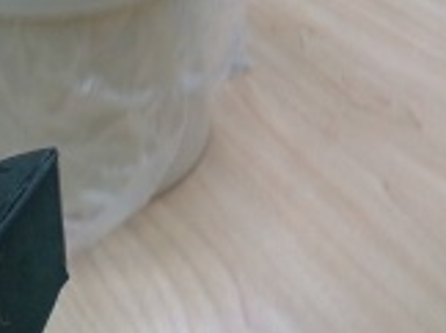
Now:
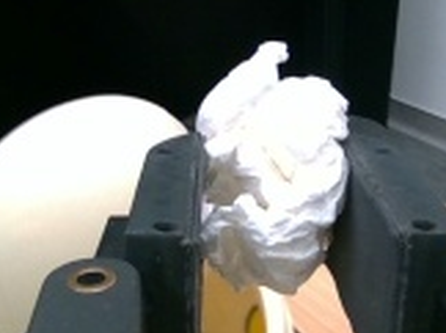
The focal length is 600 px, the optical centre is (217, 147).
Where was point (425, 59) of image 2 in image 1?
out of view
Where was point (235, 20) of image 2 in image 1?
out of view
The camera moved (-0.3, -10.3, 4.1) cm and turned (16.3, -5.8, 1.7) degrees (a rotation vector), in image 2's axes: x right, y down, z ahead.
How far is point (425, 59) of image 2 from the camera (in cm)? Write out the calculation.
Match in image 1: out of view, so can't triangulate
Depth ≈ 177.7 cm
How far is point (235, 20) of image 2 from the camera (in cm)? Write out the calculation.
Match in image 1: out of view, so can't triangulate
Depth ≈ 157.9 cm
